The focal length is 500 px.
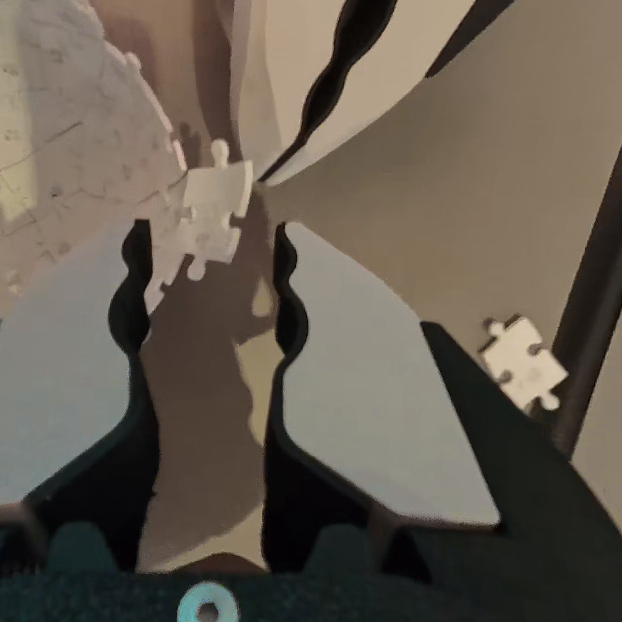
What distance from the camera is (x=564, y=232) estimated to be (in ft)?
0.761

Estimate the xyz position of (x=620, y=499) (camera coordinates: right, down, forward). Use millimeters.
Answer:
(125, 77, 251)

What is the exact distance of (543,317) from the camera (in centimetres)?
23.5

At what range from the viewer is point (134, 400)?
7.4 centimetres

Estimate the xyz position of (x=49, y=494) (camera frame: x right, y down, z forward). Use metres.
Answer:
(-0.033, 0.023, 0.060)

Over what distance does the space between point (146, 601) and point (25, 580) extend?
0.042 feet

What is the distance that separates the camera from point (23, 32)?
9.4 cm

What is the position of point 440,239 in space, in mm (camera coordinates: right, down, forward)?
(51, -31, 221)

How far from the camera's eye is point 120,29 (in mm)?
183

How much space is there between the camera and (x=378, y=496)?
6.9 centimetres

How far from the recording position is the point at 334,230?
212 millimetres

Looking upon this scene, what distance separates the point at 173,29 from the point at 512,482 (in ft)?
0.638

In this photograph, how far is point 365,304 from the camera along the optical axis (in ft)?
0.331

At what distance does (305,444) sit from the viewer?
73 millimetres
